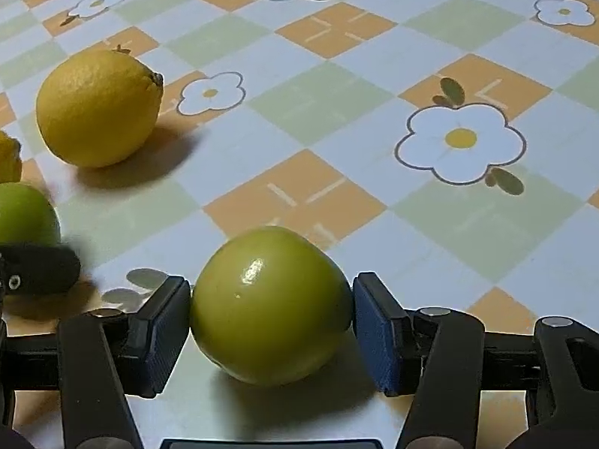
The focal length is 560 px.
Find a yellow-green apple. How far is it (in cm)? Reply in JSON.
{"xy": [271, 305], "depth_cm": 12.9}
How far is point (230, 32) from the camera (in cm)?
36.7
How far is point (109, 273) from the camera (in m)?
0.223
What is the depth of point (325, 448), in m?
0.060
